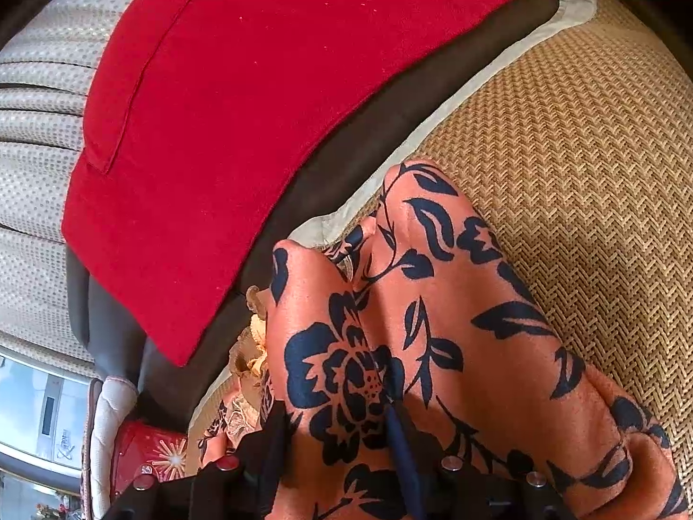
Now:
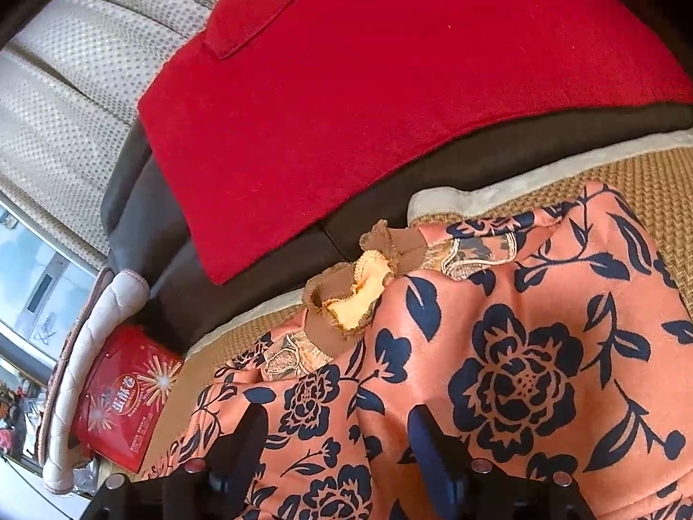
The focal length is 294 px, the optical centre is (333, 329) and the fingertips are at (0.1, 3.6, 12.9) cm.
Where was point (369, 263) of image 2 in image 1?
[259, 325]
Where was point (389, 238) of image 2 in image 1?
[258, 301]
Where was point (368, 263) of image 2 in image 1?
[258, 325]
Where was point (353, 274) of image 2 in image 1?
[253, 337]
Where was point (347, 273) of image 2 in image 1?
[251, 336]
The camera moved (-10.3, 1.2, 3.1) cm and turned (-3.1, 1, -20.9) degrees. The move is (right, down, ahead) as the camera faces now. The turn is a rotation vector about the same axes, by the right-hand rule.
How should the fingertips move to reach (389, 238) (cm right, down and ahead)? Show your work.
Same point in image 1: (258, 301)
Lens distortion: small
Corrected for the turn = (258, 301) rotated by (3.1, -1, 20.9) degrees = (270, 259)
Parallax in x = 270 − 389 = -119 px
Pixels from centre = 270 − 333 = -63 px
Depth = (focal length × move right − pixels from centre × move ahead) ÷ parallax = (294 × (-10.3) − (-63) × 3.1) ÷ (-119) = (-3028.2 − (-195.3)) ÷ (-119) = -2832.9 ÷ (-119) = 23.8 cm
Right of the camera ≈ 4.8 cm
Down from the camera ≈ -7.8 cm
From the fingertips = (right, down, depth) − fingertips = (4.8, -7.8, 23.8) − (0.1, 3.6, 12.9) = (4.7, -11.4, 10.9) cm
Is that point where the fingertips would close? no
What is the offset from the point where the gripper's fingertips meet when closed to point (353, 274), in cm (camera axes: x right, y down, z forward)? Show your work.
Same point in image 1: (253, 337)
Lens distortion: small
Corrected for the turn = (253, 337) rotated by (3.1, -1, 20.9) degrees = (253, 291)
Parallax in x = 253 − 353 = -100 px
Pixels from centre = 253 − 333 = -80 px
Depth = (focal length × move right − pixels from centre × move ahead) ÷ parallax = (294 × (-10.3) − (-80) × 3.1) ÷ (-100) = (-3028.2 − (-248)) ÷ (-100) = -2780.2 ÷ (-100) = 27.8 cm
Right of the camera = (x − centre x) × depth ÷ focal length = (353 − 333) × 27.8 ÷ 294 = 1.9 cm
Down from the camera = (y − centre y) × depth ÷ focal length = (274 − 329) × 27.8 ÷ 294 = -5.2 cm
From the fingertips = (right, down, depth) − fingertips = (1.9, -5.2, 27.8) − (0.1, 3.6, 12.9) = (1.8, -8.8, 14.9) cm
Is that point where the fingertips would close? no
